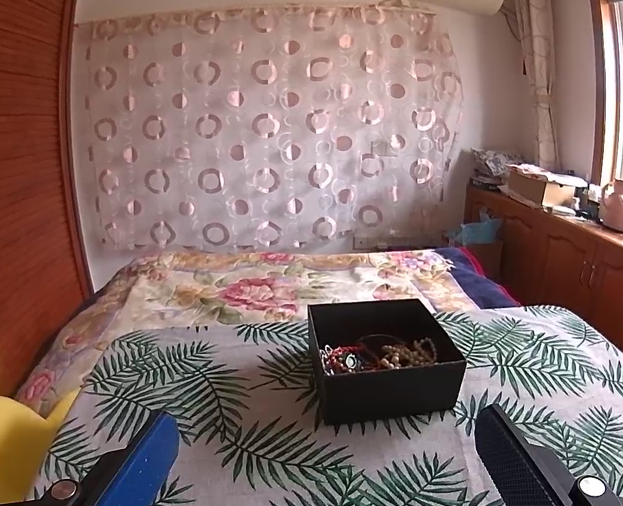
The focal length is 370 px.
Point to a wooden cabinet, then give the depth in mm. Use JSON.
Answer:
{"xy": [598, 265], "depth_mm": 1194}

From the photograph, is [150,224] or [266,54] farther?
[150,224]

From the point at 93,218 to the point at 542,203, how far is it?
8.349 ft

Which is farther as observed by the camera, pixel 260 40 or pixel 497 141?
pixel 497 141

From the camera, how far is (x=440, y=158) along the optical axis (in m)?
2.171

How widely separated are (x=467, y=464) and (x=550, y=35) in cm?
246.7

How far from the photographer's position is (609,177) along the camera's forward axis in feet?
5.041

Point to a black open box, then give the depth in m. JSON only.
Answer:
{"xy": [391, 400], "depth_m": 0.292}

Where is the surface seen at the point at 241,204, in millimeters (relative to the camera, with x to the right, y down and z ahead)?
(-412, -294, 2150)

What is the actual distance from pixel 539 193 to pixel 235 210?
66.23 inches

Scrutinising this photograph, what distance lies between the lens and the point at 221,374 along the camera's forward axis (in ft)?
1.211

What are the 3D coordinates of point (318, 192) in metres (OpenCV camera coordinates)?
(0.039, -0.362, 2.192)

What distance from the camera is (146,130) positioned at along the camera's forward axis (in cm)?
193.5

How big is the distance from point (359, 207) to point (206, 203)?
3.014 feet

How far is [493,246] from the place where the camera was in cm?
186.9

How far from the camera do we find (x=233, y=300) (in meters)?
1.172

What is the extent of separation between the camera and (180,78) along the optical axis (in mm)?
1870

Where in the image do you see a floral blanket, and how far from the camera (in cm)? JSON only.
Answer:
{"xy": [268, 283], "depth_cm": 133.1}

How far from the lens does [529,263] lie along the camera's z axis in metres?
1.665

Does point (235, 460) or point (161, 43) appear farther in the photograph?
point (161, 43)
